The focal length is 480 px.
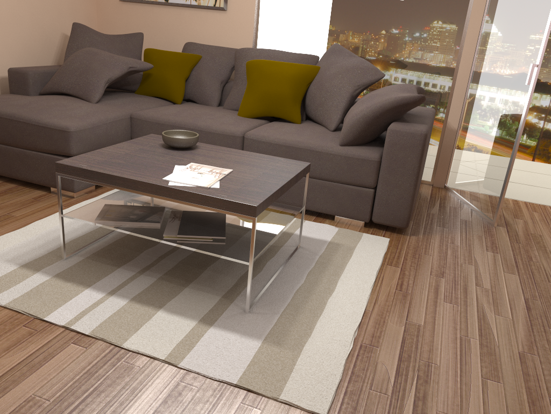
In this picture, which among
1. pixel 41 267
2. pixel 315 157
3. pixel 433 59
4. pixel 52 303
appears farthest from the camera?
pixel 433 59

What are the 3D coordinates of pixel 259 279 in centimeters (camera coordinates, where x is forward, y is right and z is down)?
(261, -9, 40)

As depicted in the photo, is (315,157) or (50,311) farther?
(315,157)

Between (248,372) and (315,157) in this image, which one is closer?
(248,372)

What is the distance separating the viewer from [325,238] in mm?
3198

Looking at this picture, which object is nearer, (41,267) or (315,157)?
(41,267)

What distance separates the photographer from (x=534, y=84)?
3.34 metres

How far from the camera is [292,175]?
258 cm

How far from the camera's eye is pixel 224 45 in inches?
193

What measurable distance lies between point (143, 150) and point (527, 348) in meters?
2.26

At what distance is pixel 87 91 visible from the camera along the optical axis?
3891 mm

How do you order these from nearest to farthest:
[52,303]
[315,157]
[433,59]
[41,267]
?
[52,303]
[41,267]
[315,157]
[433,59]

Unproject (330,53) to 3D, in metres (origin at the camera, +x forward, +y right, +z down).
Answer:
(4.09, 0.47, -1.32)

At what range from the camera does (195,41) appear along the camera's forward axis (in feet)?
16.4

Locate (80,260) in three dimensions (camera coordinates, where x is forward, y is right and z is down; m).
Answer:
(2.62, -1.07, 0.29)

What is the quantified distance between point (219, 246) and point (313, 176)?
1.30 metres

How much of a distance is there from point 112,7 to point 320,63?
2.62 m

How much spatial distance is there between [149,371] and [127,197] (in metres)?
1.27

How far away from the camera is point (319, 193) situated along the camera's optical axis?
3.47 metres

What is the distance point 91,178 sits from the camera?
93.3 inches

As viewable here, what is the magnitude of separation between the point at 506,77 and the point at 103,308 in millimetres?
3304

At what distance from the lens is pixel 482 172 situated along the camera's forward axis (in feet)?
12.9

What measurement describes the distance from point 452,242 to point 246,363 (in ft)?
6.53
